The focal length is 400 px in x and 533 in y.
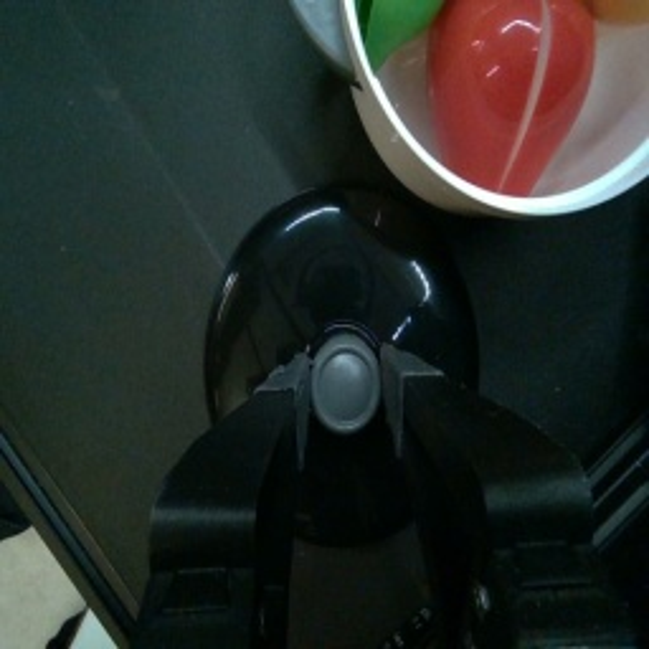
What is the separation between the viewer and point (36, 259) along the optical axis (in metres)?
0.169

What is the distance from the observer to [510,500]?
0.231 feet

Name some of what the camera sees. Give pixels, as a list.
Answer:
- grey knob (346, 384)
- pot lid (325, 318)
- white pot (505, 130)

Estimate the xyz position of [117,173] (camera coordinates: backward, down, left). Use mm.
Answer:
(-168, -49, 88)

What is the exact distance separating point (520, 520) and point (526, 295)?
116 millimetres

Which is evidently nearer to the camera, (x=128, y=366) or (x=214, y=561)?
(x=214, y=561)

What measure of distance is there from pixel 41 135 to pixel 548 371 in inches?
9.03

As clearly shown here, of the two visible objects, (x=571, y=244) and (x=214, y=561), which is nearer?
(x=214, y=561)

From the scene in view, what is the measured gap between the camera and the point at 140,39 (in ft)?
0.550

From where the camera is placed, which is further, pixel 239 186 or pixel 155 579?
pixel 239 186

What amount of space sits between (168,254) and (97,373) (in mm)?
49

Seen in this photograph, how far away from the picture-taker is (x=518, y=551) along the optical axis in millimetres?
70

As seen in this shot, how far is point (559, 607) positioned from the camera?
6.4 cm

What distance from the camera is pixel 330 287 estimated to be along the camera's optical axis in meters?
0.150

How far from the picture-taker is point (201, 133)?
6.61 inches

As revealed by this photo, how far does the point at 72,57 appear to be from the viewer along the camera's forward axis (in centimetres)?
16.8

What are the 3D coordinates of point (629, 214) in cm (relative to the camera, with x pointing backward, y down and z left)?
(-16.9, -3.6, -13.2)

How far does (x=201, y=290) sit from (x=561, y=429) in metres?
0.161
